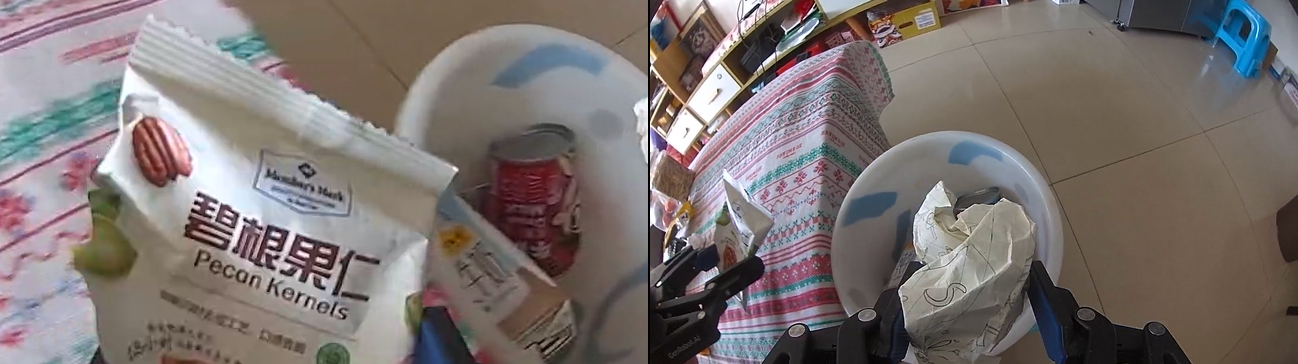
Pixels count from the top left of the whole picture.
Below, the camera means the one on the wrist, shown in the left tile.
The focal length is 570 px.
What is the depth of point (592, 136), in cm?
29.9
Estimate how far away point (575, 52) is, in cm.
26.5
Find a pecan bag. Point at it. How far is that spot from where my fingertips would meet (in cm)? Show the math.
Where the fingertips would meet: pixel (280, 326), depth ≈ 13.1 cm
Pecan bag: pixel (254, 297), depth ≈ 10.9 cm
Forward = object depth - fingertip depth = 10.9 - 13.1 = -2.2 cm
Right of the fingertips ≈ -0.5 cm
Down from the fingertips ≈ -1.1 cm
Straight-line distance = √(forward² + right² + down²) = √((-2.2)² + (-0.5)² + (-1.1)²) = 2.5 cm
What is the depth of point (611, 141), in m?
0.291
